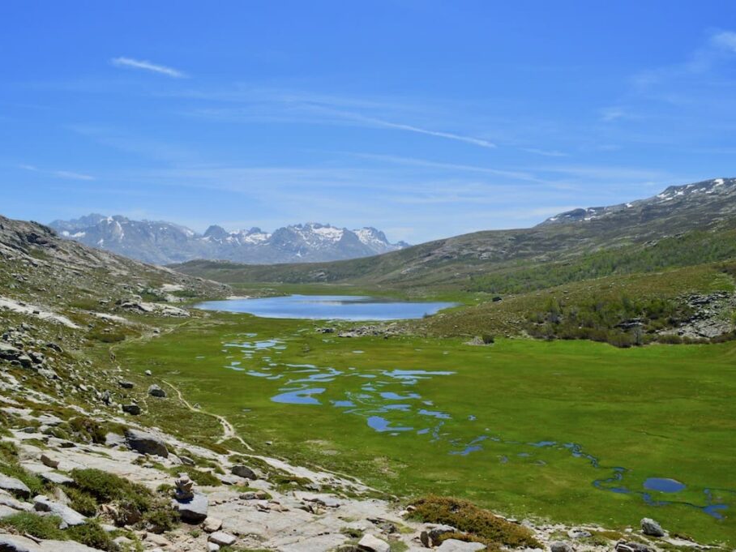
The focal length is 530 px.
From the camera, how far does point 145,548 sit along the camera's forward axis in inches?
867

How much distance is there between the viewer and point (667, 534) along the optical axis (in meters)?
38.6

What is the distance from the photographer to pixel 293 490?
3731 cm

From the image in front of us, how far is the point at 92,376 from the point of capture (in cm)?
7755

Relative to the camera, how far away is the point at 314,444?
63.8m

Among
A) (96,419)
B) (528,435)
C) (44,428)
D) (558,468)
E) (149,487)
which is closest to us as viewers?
(149,487)

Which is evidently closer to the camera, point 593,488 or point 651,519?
point 651,519

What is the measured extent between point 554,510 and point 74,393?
5450cm

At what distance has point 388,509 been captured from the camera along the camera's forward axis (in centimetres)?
3707

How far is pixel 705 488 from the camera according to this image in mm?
49418

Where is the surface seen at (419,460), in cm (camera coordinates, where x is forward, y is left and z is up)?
(5858, -567, -2025)

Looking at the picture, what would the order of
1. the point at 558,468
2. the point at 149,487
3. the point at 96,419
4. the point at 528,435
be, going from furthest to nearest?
the point at 528,435
the point at 558,468
the point at 96,419
the point at 149,487

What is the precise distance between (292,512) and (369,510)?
20.8 feet

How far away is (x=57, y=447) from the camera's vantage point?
107ft

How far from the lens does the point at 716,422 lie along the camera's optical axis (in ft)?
234

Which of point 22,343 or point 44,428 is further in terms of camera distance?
point 22,343

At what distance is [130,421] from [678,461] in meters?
58.0

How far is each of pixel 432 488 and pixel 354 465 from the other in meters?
9.68

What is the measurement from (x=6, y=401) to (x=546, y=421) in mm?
63845

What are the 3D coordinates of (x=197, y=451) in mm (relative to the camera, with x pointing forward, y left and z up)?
(44956, 14306, -14778)

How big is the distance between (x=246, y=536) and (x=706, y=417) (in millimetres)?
72263

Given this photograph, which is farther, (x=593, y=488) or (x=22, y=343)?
(x=22, y=343)

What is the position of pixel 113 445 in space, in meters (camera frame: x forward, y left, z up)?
(38.82, 18.43, -12.27)
